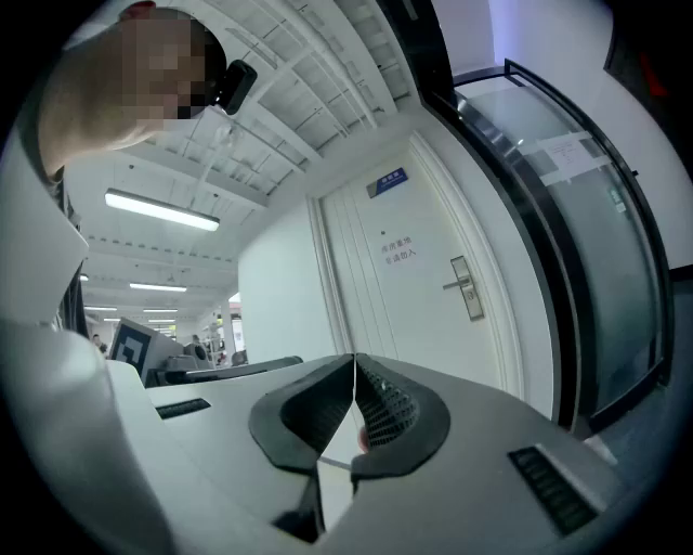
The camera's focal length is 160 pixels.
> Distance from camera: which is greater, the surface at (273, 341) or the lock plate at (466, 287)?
The surface at (273, 341)
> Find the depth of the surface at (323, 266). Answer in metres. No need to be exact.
Around 1.12 m
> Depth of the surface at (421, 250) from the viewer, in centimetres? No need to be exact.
Around 85 cm
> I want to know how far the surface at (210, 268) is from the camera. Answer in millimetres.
Around 2454 mm
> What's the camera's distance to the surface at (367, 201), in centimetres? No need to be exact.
Around 108 cm
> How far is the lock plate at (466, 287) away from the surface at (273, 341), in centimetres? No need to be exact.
Around 146 cm
